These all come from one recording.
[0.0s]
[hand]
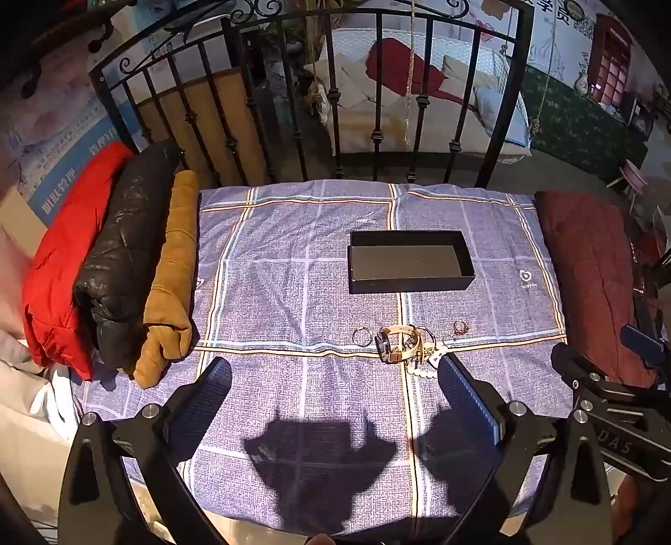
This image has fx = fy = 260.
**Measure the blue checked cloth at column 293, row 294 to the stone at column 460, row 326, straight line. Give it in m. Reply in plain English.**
The blue checked cloth at column 293, row 294 and the stone at column 460, row 326 sit about 0.270 m from each other.

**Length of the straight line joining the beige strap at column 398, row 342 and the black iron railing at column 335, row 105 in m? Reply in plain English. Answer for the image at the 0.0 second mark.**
Measured in 3D, the distance from the beige strap at column 398, row 342 to the black iron railing at column 335, row 105 is 0.590 m.

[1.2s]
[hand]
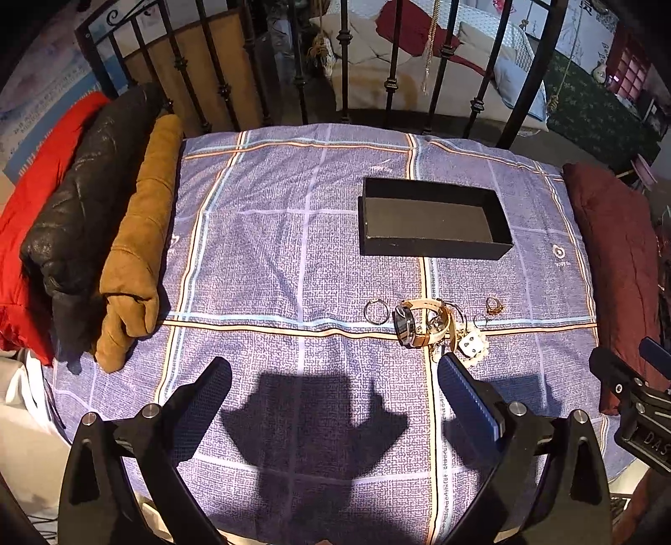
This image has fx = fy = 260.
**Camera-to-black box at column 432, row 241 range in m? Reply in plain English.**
The range from the camera to the black box at column 432, row 241 is 0.278 m.

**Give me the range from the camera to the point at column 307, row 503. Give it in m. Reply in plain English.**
In this image, the depth of the point at column 307, row 503 is roughly 0.188 m.

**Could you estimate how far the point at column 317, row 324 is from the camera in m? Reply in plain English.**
The distance from the camera to the point at column 317, row 324 comes out to 0.277 m.

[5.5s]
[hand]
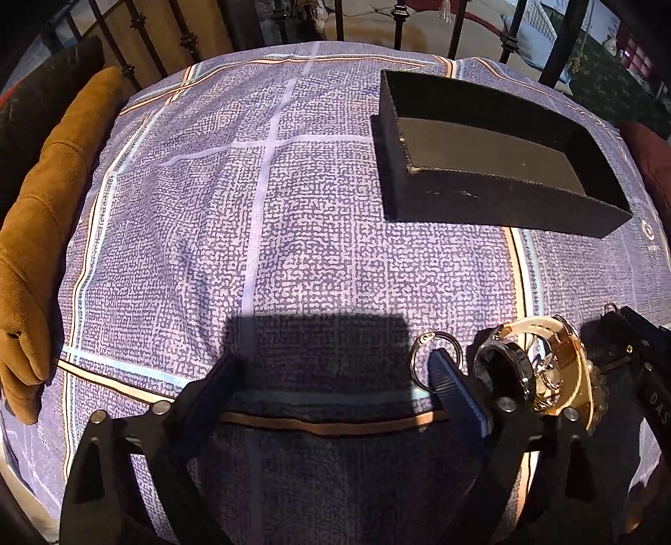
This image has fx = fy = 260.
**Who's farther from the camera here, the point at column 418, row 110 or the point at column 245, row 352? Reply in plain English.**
Of the point at column 418, row 110 and the point at column 245, row 352, the one sitting further away is the point at column 418, row 110.

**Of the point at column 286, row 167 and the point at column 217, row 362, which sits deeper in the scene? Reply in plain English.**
Ranking the point at column 286, row 167 and the point at column 217, row 362 by depth, the farther comes out as the point at column 286, row 167.

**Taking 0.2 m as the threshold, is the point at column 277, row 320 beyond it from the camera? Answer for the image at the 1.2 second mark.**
yes

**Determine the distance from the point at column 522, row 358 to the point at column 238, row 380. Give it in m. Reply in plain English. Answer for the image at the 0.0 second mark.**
Going straight from the point at column 522, row 358 to the point at column 238, row 380 covers 0.437 m.

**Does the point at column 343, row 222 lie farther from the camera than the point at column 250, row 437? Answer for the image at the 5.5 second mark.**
yes

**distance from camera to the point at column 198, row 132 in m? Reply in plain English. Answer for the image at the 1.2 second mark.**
The depth of the point at column 198, row 132 is 0.671 m.

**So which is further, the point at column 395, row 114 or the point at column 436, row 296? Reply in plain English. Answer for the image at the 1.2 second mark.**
Between the point at column 395, row 114 and the point at column 436, row 296, the object deeper in the scene is the point at column 395, row 114.

